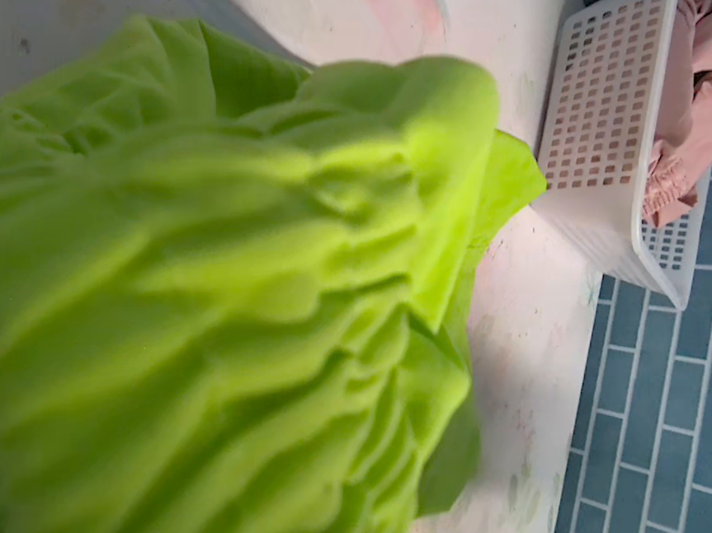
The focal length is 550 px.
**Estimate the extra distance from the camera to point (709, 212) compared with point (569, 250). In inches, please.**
The extra depth of point (709, 212) over point (569, 250) is 6.4 in.

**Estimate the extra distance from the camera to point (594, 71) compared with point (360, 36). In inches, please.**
The extra depth of point (594, 71) over point (360, 36) is 8.8 in.

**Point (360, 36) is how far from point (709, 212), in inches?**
The straight-line distance between point (709, 212) and point (360, 36) is 29.4 in.

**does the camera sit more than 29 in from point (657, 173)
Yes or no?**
no

